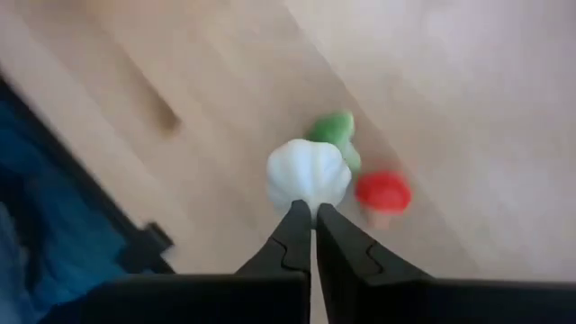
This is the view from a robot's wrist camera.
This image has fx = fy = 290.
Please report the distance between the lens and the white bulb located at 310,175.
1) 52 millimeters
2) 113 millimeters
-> 2
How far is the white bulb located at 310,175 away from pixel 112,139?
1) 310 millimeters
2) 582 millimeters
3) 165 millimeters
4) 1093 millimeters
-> 3
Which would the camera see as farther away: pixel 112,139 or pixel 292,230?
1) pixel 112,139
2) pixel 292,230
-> 1
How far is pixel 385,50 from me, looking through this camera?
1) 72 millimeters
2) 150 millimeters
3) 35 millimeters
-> 2
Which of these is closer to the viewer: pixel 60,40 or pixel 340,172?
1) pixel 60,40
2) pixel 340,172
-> 2
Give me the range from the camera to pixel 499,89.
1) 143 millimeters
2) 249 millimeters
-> 1
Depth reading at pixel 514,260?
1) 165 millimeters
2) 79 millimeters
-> 1
